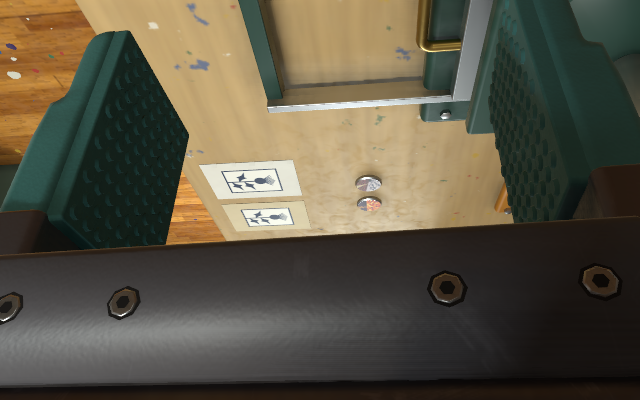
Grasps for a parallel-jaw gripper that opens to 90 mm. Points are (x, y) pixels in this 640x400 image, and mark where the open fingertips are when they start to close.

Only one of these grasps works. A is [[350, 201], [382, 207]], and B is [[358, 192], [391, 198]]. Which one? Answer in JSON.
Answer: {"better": "A", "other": "slips"}

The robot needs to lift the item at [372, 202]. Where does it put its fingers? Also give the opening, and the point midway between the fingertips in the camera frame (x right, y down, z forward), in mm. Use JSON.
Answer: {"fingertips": [[358, 210], [380, 193]], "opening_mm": 70, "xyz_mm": [87, 4, 898]}

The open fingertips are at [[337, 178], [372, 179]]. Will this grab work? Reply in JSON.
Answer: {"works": false, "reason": "finger_hits_object"}

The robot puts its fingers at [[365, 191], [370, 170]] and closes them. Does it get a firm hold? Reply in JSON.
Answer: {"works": true}

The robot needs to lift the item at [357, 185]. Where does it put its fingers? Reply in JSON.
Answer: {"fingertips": [[348, 182], [388, 180]]}

